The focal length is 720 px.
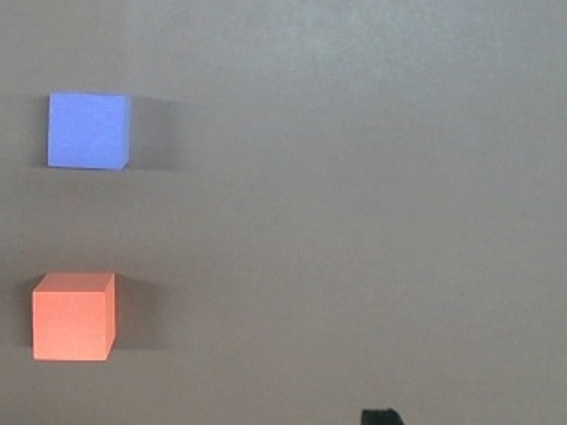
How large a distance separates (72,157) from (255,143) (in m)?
0.164

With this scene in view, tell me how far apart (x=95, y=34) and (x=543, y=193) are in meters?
0.424

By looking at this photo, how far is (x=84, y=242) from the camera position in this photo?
639 millimetres

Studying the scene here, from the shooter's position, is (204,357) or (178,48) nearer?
(178,48)

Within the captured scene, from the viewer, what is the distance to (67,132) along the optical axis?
0.560 meters

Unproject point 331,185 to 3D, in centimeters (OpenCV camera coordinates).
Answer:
(4.1, -2.5, 65.1)

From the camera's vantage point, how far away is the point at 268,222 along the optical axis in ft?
2.140

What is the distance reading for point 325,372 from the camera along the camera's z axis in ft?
2.246

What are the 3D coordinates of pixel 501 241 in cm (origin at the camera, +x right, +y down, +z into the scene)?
(19.5, 2.5, 67.6)

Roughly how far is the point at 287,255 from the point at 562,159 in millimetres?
259

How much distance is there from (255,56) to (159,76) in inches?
3.40

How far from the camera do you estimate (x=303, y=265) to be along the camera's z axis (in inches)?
26.10

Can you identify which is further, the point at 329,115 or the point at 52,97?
the point at 329,115

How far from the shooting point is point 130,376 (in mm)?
668

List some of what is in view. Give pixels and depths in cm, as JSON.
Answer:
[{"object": "purple block", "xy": [87, 130], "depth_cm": 56.1}, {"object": "orange block", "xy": [74, 316], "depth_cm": 59.1}]

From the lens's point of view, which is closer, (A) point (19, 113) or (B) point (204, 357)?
(A) point (19, 113)

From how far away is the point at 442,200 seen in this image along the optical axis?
2.176ft

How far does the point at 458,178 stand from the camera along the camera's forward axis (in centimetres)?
66.1
